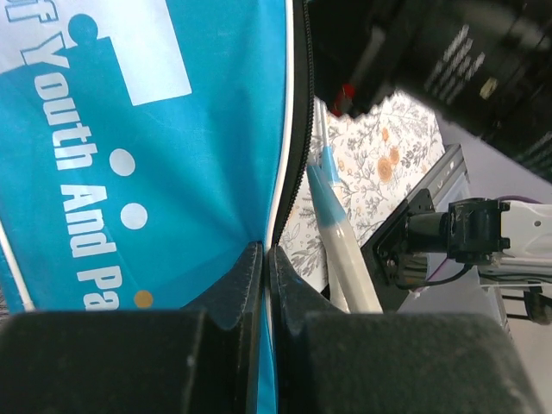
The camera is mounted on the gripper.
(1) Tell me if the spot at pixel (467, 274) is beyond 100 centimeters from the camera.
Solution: no
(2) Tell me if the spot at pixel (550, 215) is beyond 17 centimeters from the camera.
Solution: yes
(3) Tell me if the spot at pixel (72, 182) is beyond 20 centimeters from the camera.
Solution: no
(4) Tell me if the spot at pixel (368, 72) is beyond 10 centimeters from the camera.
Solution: yes
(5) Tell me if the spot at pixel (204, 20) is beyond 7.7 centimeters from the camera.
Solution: yes
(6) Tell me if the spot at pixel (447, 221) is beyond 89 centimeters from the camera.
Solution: no
